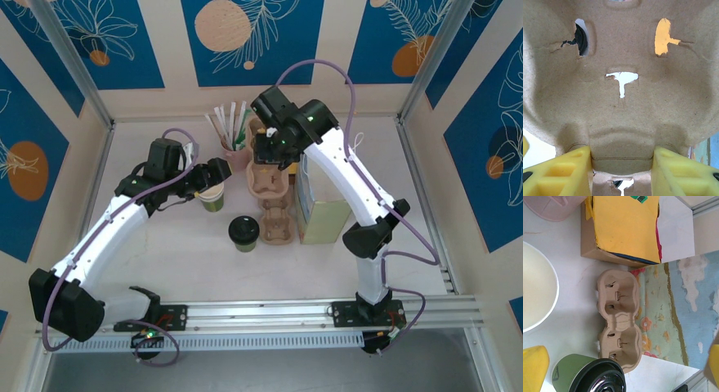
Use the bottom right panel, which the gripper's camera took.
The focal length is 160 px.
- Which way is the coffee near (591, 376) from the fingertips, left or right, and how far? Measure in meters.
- Left: 0.046 meters.
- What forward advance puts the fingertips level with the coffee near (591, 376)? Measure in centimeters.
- 6.6 centimeters.
